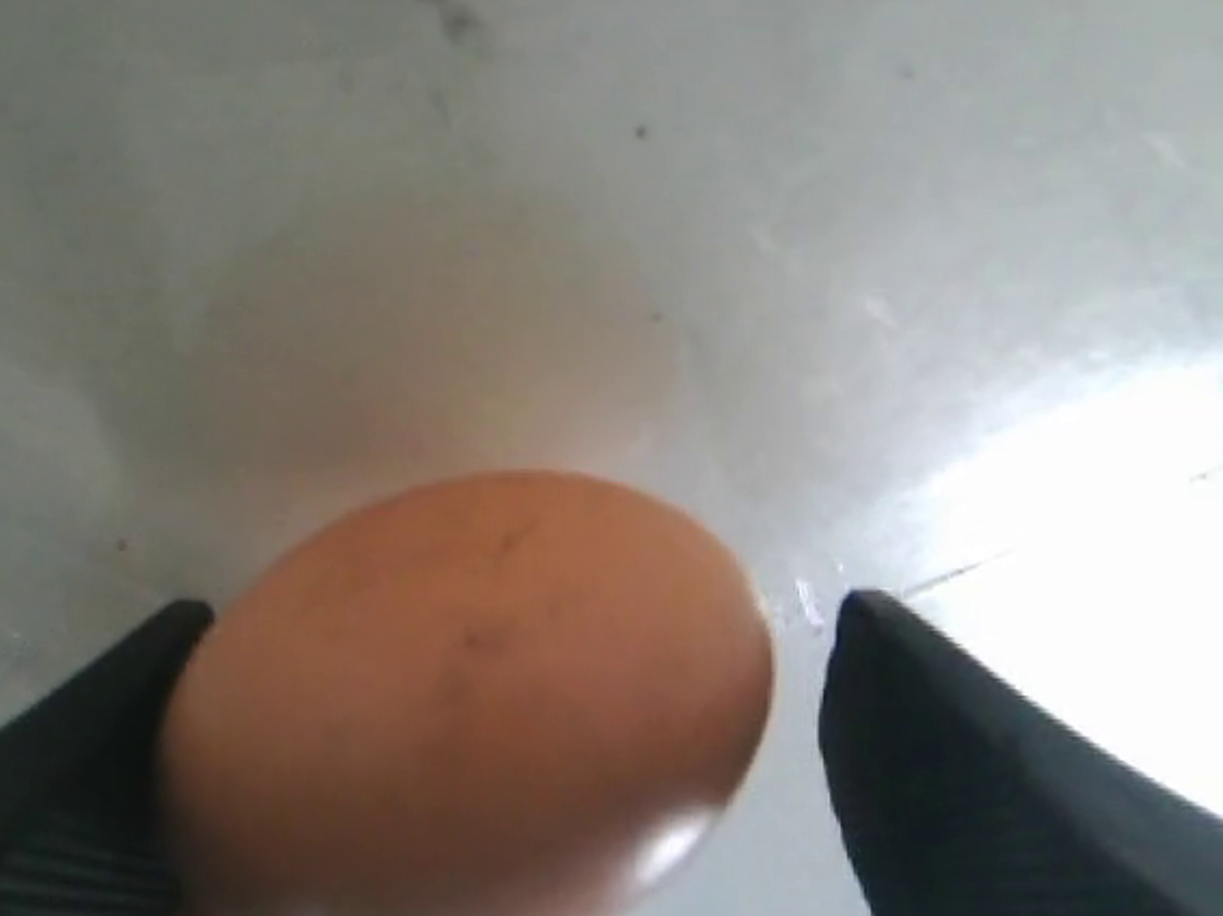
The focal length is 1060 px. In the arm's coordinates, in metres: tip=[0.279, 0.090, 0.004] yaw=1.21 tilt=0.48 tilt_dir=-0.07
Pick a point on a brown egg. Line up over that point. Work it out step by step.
Brown egg: pixel (480, 709)
Going straight down, the gripper lands at: (511, 586)
Offset right in the image ≈ -0.007 m
Offset up in the image ≈ 0.026 m (measured parallel to the ground, though from here the point appears below the landing spot)
Image right, in the arm's axes = (cos(yaw), sin(yaw)) = (cos(1.21), sin(1.21)) = (0.353, 0.936)
Image up, in the arm's axes = (-sin(yaw), cos(yaw)) = (-0.936, 0.353)
Move = offset right × image right + offset up × image up = -0.007 × (0.353, 0.936) + 0.026 × (-0.936, 0.353) = (-0.027, 0.003) m
Goal = tip + move = (0.279, 0.090) + (-0.027, 0.003) = (0.252, 0.093) m
Length of the move = √((-0.027)² + 0.003²) = 0.027 m
Lined up before moving (within 0.02 m)? 0.027 ≥ 0.02, so no
